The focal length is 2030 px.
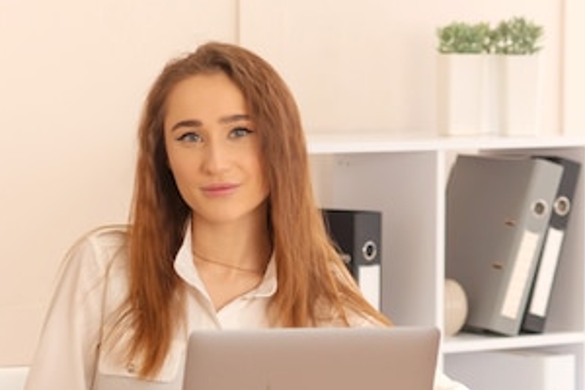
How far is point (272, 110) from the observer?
3.20 m

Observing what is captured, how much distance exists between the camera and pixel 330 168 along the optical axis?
14.5 ft

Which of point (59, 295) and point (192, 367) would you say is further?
point (59, 295)

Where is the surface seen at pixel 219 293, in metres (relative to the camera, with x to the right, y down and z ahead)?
(-0.11, 0.15, 3.16)

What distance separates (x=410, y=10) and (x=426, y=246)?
630 millimetres

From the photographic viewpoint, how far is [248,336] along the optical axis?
2.48m

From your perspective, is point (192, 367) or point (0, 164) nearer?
point (192, 367)

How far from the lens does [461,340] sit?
4251 mm

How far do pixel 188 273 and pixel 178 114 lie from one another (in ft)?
0.88

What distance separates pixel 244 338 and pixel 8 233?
5.46 ft

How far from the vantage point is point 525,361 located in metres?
4.36

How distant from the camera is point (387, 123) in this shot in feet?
15.0

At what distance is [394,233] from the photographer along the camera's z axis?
14.1 feet

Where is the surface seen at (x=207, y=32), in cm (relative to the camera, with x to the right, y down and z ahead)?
(-18, -34, 427)

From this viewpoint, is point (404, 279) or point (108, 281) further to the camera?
point (404, 279)

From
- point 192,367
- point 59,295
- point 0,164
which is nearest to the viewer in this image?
point 192,367

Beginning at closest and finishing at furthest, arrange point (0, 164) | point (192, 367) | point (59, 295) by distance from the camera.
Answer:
point (192, 367)
point (59, 295)
point (0, 164)

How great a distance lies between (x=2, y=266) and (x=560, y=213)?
1.19 m

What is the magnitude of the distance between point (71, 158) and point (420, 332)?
67.2 inches

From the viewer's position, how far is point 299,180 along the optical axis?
3205mm

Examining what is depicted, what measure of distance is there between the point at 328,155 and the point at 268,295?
4.21ft

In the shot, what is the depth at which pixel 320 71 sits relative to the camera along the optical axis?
14.6 feet

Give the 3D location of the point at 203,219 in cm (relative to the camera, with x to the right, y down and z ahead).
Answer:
(-14, 4, 320)
